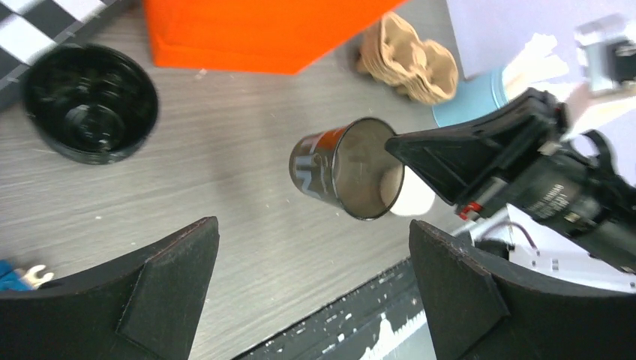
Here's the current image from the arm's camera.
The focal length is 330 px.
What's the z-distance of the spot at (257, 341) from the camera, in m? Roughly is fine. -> 0.44 m
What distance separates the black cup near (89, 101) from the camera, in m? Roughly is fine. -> 0.30 m
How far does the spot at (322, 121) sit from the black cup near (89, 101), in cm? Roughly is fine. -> 33 cm
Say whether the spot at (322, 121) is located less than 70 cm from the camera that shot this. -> Yep
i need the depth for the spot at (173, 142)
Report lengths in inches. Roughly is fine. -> 16 in
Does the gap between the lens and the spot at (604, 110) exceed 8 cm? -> Yep
